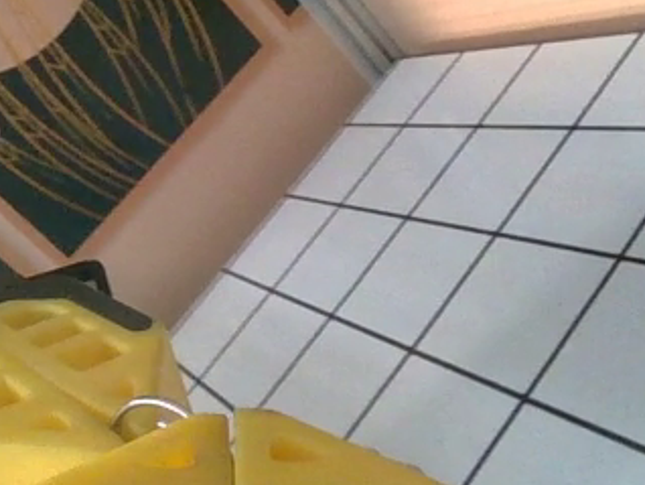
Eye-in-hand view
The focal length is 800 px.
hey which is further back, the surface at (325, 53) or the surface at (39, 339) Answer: The surface at (325, 53)
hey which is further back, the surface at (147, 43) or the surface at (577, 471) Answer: The surface at (147, 43)
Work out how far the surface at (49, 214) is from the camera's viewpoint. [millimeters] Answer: Approx. 762mm
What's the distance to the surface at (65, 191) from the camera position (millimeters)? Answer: Approx. 767mm
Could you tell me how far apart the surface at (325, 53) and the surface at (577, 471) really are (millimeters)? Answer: Approx. 588mm
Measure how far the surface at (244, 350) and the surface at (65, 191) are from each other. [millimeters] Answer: Approx. 249mm
